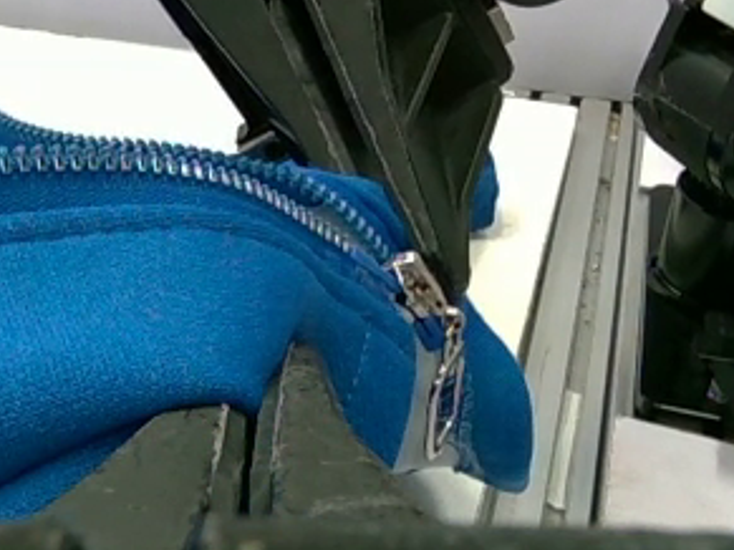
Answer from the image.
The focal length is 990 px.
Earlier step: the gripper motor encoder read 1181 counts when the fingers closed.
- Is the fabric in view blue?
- Yes, the fabric is blue.
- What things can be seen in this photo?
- There is blue fabric with a zipper and a silver pull, dark gripper fingers, a white surface, a metal rail and some black equipment.
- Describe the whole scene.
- Dark gripper fingers at the bottom edge are against a piece of blue fabric with a zipper, while another dark gripper reaches in from above near the zipper pull. The fabric lies over a white surface, with a metal rail and more black equipment on the right.
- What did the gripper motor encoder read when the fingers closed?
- 1181 counts
- what depth is the silver zipper slider at x=419, y=286 at
Use centimetres. Return JSON.
- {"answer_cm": 18.2}
